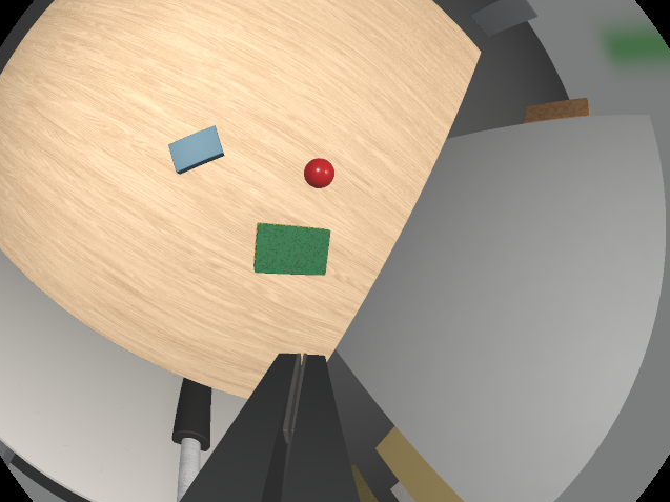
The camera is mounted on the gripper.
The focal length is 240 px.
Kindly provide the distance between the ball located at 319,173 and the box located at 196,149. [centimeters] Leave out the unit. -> 18.4
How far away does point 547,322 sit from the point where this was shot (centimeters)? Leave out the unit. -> 38.4
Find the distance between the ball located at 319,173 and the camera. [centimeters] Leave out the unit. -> 33.8
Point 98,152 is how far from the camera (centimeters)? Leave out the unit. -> 23.6
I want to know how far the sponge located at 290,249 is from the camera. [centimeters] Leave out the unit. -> 36.1
